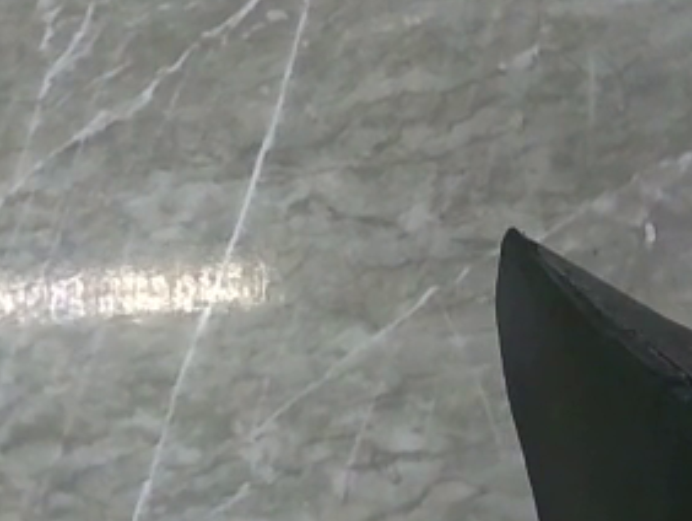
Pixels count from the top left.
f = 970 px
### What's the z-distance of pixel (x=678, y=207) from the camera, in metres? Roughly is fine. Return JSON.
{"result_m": 0.38}

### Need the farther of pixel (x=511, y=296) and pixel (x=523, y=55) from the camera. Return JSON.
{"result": "pixel (x=523, y=55)"}

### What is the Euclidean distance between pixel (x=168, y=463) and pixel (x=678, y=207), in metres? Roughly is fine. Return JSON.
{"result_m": 0.22}

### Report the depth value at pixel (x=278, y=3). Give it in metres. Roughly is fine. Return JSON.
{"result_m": 0.41}

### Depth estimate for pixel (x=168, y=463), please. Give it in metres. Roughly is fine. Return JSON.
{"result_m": 0.39}

